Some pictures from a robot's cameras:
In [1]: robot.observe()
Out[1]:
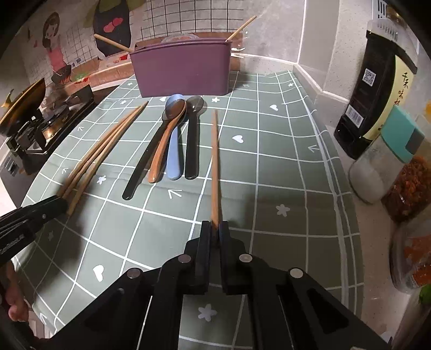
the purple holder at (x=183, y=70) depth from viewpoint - 24 cm
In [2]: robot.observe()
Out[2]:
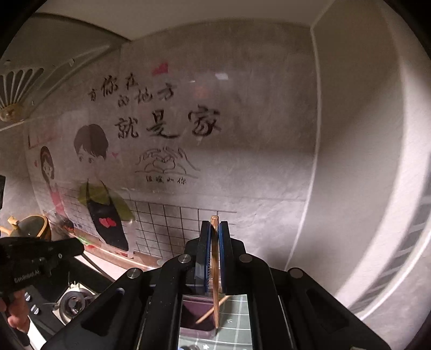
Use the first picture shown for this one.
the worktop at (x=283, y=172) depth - 17 cm
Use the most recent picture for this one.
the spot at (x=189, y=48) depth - 23 cm
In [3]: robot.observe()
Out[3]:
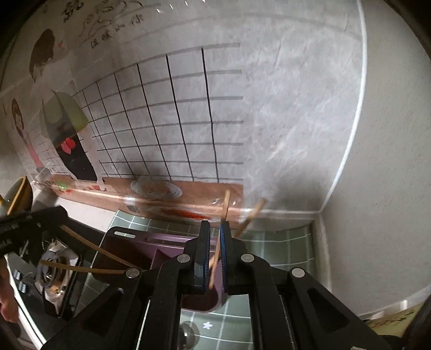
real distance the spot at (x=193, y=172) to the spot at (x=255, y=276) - 21 cm
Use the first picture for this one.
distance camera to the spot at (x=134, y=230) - 13 cm
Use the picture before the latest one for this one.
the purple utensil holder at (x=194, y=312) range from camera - 34 cm
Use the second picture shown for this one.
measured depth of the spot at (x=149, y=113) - 29 cm
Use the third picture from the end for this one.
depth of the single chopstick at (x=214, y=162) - 18 cm
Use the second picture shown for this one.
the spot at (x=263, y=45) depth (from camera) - 20 cm
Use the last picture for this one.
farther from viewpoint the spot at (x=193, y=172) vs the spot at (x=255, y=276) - the spot at (x=193, y=172)
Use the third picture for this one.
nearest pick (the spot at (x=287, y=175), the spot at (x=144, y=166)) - the spot at (x=287, y=175)
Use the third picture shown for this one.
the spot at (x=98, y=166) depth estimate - 29 cm
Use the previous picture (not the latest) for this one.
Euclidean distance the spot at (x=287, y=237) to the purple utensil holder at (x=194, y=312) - 31 cm
